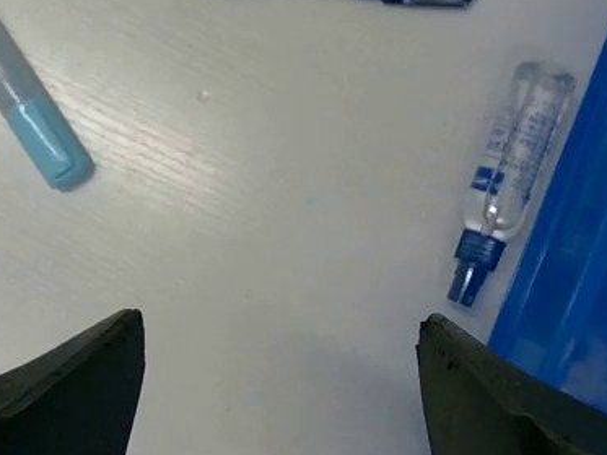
<question>how far is it the surface at 558,288 to the surface at 230,423
Roughly is fine.</question>
<answer>Looks like 18 centimeters.</answer>
<question>How far apart are the surface at 181,330 and the surface at 100,335 in real space, point to point? Roughly is fine.</question>
<answer>That's roughly 22 centimeters.</answer>
<question>What's the camera's distance to the surface at 477,112? Roughly is fine.</question>
<answer>The depth is 35 centimeters.</answer>
